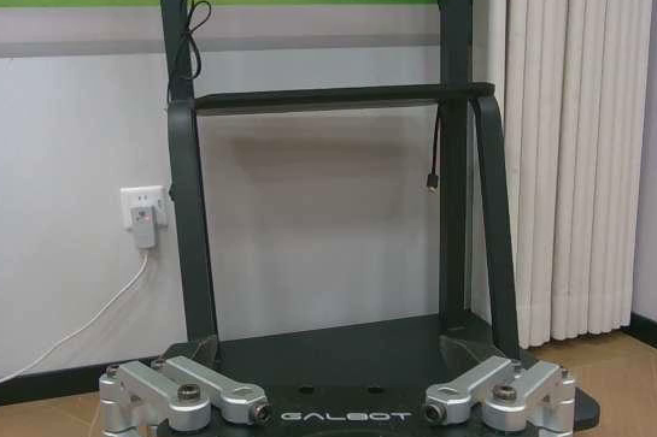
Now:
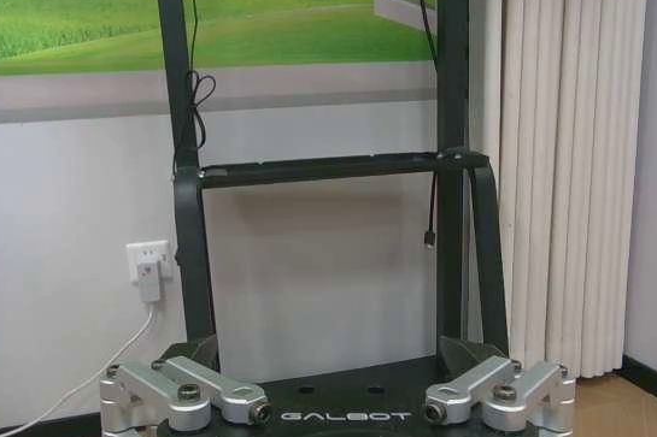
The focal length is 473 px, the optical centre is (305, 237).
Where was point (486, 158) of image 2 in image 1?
[493, 87]
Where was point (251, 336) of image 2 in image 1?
[248, 289]
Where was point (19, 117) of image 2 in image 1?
[9, 52]
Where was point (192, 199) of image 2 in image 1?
[186, 127]
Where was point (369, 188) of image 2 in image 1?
[370, 136]
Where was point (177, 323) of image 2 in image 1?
[173, 275]
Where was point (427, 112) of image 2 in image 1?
[429, 58]
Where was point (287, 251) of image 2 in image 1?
[286, 199]
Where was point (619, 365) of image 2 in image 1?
[626, 322]
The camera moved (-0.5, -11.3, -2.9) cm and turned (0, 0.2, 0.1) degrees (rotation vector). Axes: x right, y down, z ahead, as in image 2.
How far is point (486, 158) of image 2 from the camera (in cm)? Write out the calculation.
Same point in image 1: (493, 87)
Lens distortion: small
With the camera's turn undone = (493, 87) rotated by (0, -0.2, -0.1) degrees = (491, 87)
Parallax in y = 87 - 158 = -71 px
Pixels from centre = 87 - 237 = -150 px
Depth = (focal length × move down - pixels from centre × move ahead) / parallax = (473 × (-11.3) - (-150) × (-2.9)) / (-71) = (-5344.9 - 435) / (-71) = -5779.9 / (-71) = 81.4 cm
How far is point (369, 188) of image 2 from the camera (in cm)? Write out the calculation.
Same point in image 1: (370, 136)
Lens distortion: small
With the camera's turn undone = (370, 136) rotated by (0, -0.2, -0.1) degrees = (368, 136)
Parallax in y = 136 - 188 = -52 px
Pixels from centre = 136 - 237 = -101 px
Depth = (focal length × move down - pixels from centre × move ahead) / parallax = (473 × (-11.3) - (-101) × (-2.9)) / (-52) = (-5344.9 - 292.9) / (-52) = -5637.8 / (-52) = 108.4 cm
